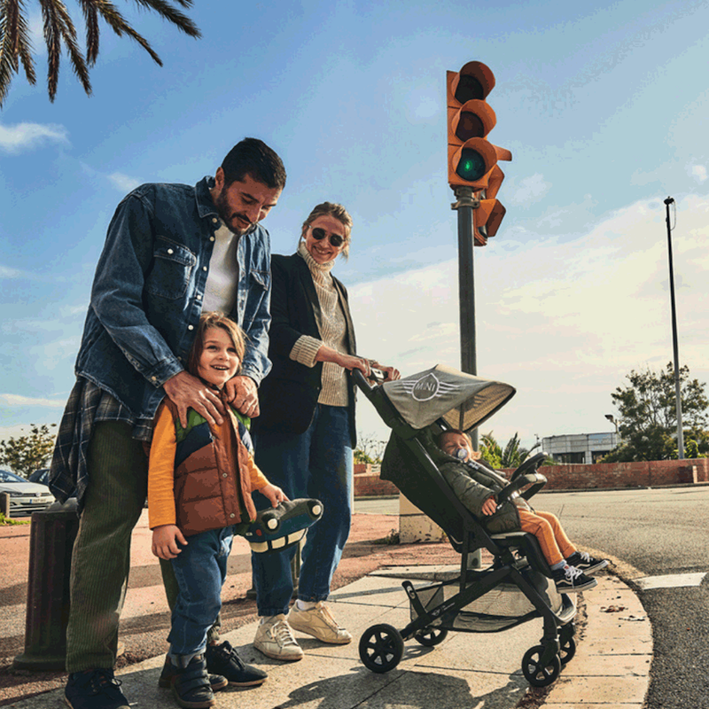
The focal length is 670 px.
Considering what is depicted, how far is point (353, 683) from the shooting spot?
2.77 m

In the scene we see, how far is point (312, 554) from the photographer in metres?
3.46

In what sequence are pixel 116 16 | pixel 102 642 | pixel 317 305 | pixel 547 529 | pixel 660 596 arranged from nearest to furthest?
pixel 102 642 < pixel 547 529 < pixel 317 305 < pixel 660 596 < pixel 116 16

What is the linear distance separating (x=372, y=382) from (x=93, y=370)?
1.53 metres

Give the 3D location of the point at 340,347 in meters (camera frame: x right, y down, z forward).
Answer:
(-0.08, -0.04, 3.73)

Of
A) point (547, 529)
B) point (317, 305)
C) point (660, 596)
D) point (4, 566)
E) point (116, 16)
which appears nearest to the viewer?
point (547, 529)

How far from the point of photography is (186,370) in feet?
8.13

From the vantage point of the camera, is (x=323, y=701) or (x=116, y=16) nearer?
(x=323, y=701)

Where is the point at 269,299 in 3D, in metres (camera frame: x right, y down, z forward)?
(-0.42, -0.28, 3.33)

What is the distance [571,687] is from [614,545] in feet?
15.2

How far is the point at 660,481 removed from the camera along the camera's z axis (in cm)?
2144

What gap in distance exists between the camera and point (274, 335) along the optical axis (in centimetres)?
342

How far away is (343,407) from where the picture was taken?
11.8 feet

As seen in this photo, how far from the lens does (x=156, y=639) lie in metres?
3.63

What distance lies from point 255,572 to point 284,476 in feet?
1.53

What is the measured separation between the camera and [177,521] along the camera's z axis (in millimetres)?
2348

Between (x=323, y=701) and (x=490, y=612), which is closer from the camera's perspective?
(x=323, y=701)

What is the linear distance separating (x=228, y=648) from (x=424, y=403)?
53.5 inches

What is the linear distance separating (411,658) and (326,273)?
6.60 feet

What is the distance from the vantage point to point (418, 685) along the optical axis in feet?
9.02

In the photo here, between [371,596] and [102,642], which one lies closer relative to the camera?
[102,642]

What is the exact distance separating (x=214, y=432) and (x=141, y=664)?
53.5 inches

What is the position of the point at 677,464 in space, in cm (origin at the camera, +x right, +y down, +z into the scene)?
(1060, 362, 2194)
